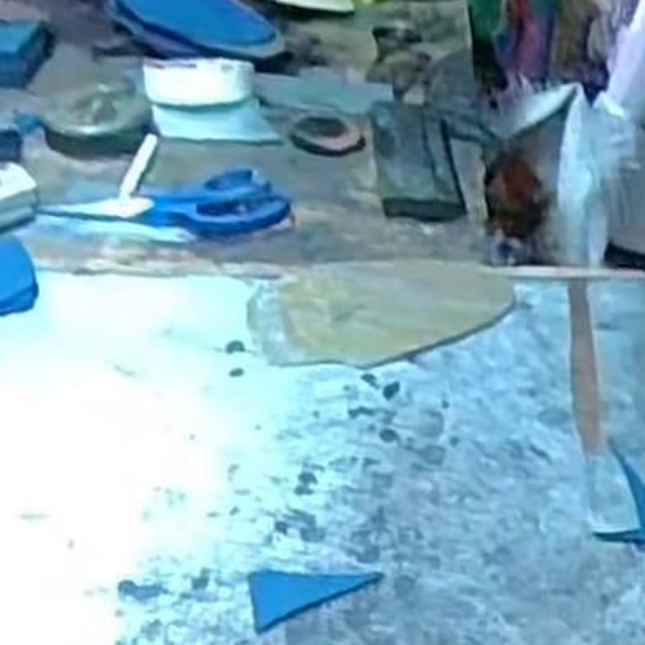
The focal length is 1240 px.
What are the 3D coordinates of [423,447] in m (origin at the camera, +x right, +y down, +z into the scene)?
(0.049, 0.061, 0.603)

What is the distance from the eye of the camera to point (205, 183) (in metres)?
0.852

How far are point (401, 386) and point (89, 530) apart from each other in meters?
0.173

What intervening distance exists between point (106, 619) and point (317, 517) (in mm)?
104

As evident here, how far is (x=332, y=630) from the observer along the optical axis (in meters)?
0.514

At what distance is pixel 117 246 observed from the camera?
31.02 inches

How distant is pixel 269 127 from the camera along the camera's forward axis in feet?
3.103

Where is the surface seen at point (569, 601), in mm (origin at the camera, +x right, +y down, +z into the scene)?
(105, 119, 518)

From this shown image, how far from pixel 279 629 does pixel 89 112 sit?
512 millimetres

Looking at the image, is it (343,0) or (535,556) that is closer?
(535,556)

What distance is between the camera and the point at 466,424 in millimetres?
613

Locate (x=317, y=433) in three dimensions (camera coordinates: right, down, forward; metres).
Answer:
(-0.002, 0.055, 0.614)

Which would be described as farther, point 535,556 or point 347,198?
point 347,198

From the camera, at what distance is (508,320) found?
67.5cm

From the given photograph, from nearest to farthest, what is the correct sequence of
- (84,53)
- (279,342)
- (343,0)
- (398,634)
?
(398,634) < (279,342) < (84,53) < (343,0)

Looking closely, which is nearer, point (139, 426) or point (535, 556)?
point (535, 556)

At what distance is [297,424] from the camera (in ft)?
2.034

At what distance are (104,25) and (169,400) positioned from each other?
1.839 ft

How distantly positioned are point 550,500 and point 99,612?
206 millimetres

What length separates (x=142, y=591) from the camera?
53.5 centimetres

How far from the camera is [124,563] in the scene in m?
0.547

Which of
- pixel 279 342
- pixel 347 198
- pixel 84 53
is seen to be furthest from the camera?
pixel 84 53

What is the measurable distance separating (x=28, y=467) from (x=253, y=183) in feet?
1.038
